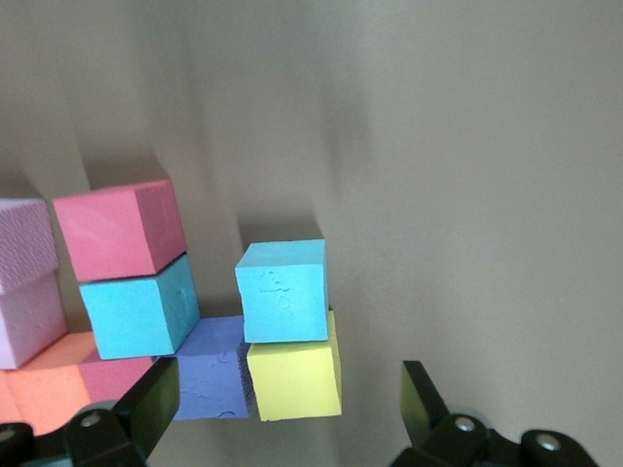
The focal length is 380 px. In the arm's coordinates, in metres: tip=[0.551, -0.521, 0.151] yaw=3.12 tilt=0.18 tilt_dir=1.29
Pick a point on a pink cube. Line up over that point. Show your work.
Pink cube: at (29, 258)
Where the gripper would land: (305, 291)
Offset right in the image ≈ -0.221 m
Offset up in the image ≈ 0.014 m
Image right, in the arm's axes = (cos(yaw), sin(yaw)) = (cos(3.12), sin(3.12)) = (-1.000, 0.022)
Image up, in the arm's axes = (-sin(yaw), cos(yaw)) = (-0.022, -1.000)
Move = offset right × image right + offset up × image up = -0.221 × (-1.000, 0.022) + 0.014 × (-0.022, -1.000) = (0.221, -0.019) m
Target = tip + move = (0.551, -0.521) + (0.221, -0.019) = (0.772, -0.540) m
Length of the move = √(0.221² + (-0.019)²) = 0.222 m
Lined up before moving (within 0.02 m)? 0.222 ≥ 0.02, so no
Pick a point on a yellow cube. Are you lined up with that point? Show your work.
Yellow cube: at (297, 375)
Where the gripper would land: (305, 291)
Offset right in the image ≈ -0.008 m
Offset up in the image ≈ -0.065 m
Image right, in the arm's axes = (cos(yaw), sin(yaw)) = (cos(3.12), sin(3.12)) = (-1.000, 0.022)
Image up, in the arm's axes = (-sin(yaw), cos(yaw)) = (-0.022, -1.000)
Move = offset right × image right + offset up × image up = -0.008 × (-1.000, 0.022) + (-0.065) × (-0.022, -1.000) = (0.009, 0.065) m
Target = tip + move = (0.551, -0.521) + (0.009, 0.065) = (0.560, -0.456) m
Length of the move = √(0.009² + 0.065²) = 0.066 m
Lined up (within 0.02 m)? 0.066 ≥ 0.02, so no
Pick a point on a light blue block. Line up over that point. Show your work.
Light blue block: at (143, 316)
Where the gripper would land: (305, 291)
Offset right in the image ≈ -0.119 m
Offset up in the image ≈ -0.021 m
Image right, in the arm's axes = (cos(yaw), sin(yaw)) = (cos(3.12), sin(3.12)) = (-1.000, 0.022)
Image up, in the arm's axes = (-sin(yaw), cos(yaw)) = (-0.022, -1.000)
Move = offset right × image right + offset up × image up = -0.119 × (-1.000, 0.022) + (-0.021) × (-0.022, -1.000) = (0.119, 0.018) m
Target = tip + move = (0.551, -0.521) + (0.119, 0.018) = (0.670, -0.503) m
Length of the move = √(0.119² + 0.018²) = 0.120 m
Lined up before moving (within 0.02 m)? 0.120 ≥ 0.02, so no
